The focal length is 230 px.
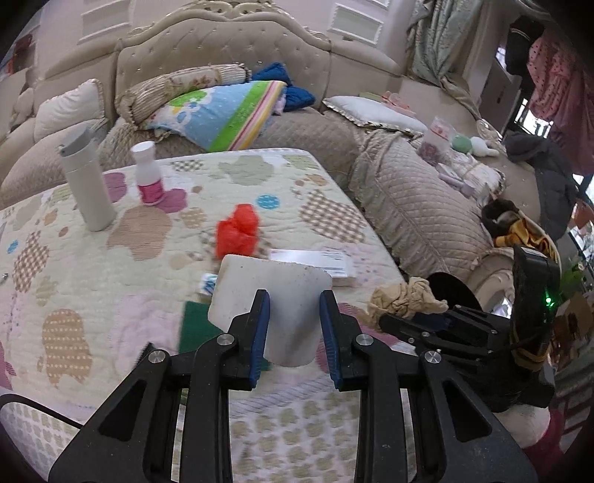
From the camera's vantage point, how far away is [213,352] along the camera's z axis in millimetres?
72

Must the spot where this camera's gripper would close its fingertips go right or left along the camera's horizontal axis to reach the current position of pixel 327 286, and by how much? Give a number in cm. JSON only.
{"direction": "right", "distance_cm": 1.9}

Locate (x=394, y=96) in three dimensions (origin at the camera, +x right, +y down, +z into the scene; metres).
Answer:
(0.714, -1.040, 1.263)

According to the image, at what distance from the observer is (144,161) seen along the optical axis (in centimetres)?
28.9

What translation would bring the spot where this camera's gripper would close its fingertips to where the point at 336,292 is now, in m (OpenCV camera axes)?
(0.058, 0.033, 0.174)

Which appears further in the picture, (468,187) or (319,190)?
(468,187)

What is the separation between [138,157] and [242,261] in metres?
0.285

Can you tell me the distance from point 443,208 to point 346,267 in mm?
719

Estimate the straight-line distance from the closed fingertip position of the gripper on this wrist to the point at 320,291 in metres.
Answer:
0.021

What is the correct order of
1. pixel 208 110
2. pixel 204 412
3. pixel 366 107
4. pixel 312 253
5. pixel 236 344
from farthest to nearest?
pixel 366 107 > pixel 208 110 > pixel 312 253 > pixel 236 344 > pixel 204 412

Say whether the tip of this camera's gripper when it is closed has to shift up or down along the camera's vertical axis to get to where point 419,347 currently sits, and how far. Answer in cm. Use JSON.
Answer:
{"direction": "down", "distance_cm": 4.3}

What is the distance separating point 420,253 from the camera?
33.60 inches

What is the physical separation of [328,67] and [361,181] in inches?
37.71

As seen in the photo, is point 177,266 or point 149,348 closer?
point 149,348

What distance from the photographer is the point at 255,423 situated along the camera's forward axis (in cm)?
17.6

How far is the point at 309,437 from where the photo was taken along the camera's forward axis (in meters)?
0.174

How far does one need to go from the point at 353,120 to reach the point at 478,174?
2.680 feet

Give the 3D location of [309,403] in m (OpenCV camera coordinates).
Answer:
(0.016, 0.171, 0.201)

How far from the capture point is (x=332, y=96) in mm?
1476

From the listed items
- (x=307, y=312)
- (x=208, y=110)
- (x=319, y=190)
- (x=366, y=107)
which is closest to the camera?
(x=307, y=312)

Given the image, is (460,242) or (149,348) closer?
(149,348)

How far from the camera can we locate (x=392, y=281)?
338 mm

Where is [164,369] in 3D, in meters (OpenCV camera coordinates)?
(-0.045, 0.044, 0.061)

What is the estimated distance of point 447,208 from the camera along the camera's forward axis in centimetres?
76.6

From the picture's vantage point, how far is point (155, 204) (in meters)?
0.347

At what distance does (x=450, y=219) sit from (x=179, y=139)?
112.8 cm

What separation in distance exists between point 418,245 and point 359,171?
0.534 metres
